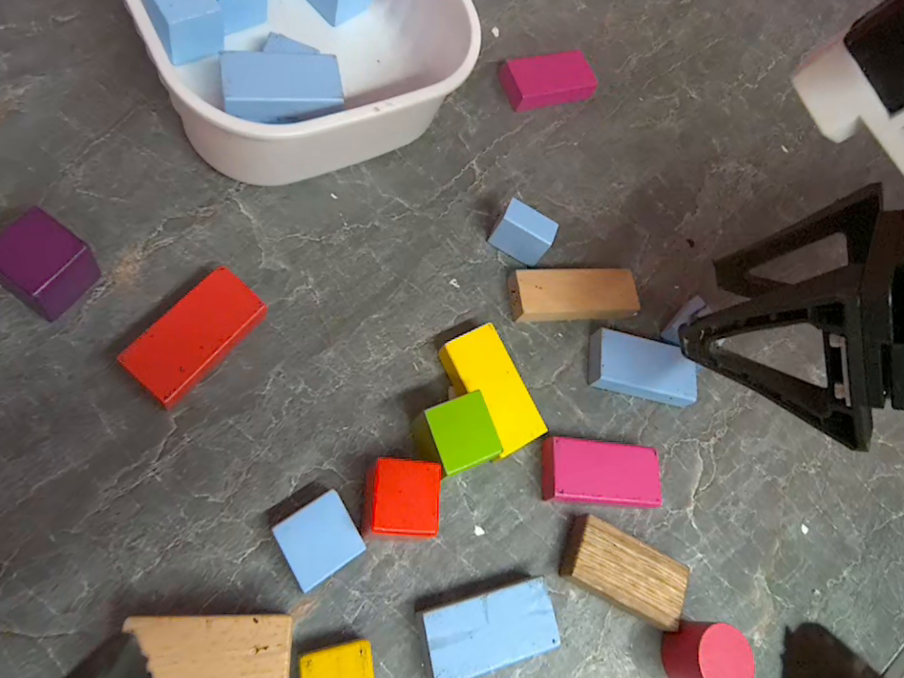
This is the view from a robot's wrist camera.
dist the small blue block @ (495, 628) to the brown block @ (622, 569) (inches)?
2.7
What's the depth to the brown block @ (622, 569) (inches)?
12.2
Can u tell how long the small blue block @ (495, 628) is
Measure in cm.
5.9
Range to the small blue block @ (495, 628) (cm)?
28.4
